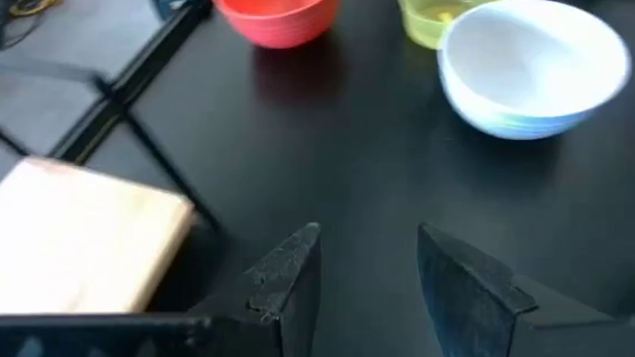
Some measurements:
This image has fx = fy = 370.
3D distance between the spot at (x=249, y=221) and the white bowl near (x=535, y=67) (inches) = 13
the white bowl near (x=535, y=67) distance from lens (inches) = 14
the spot at (x=249, y=221) z distance from camera (inches) = 14
the spot at (x=66, y=157) depth value (inches) = 16
nearest pick (the spot at (x=101, y=47), the spot at (x=329, y=293)) = spot at (x=329, y=293)
